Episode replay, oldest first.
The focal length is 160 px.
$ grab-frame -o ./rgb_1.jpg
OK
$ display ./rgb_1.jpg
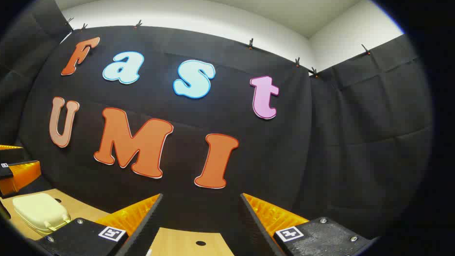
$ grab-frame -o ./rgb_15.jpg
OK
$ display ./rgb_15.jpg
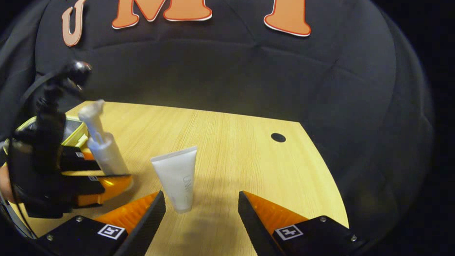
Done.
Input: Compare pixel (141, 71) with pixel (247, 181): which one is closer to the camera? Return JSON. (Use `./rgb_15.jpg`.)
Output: {"answer": "pixel (247, 181)"}
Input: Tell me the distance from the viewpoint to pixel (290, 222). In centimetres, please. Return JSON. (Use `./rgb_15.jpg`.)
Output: {"answer_cm": 8.7}
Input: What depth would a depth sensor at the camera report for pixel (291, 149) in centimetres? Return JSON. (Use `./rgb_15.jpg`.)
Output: {"answer_cm": 51.9}
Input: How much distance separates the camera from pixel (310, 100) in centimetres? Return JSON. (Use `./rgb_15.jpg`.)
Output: {"answer_cm": 61.7}
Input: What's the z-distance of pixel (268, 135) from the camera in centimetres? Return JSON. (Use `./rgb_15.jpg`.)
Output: {"answer_cm": 57.6}
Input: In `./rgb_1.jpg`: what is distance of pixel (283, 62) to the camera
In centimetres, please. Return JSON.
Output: {"answer_cm": 102.0}
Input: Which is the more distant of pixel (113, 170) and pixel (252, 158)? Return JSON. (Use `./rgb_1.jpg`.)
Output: {"answer": "pixel (252, 158)"}
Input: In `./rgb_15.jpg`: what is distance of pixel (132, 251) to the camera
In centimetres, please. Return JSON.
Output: {"answer_cm": 4.9}
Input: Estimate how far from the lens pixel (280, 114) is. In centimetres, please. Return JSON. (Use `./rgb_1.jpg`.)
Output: {"answer_cm": 90.6}
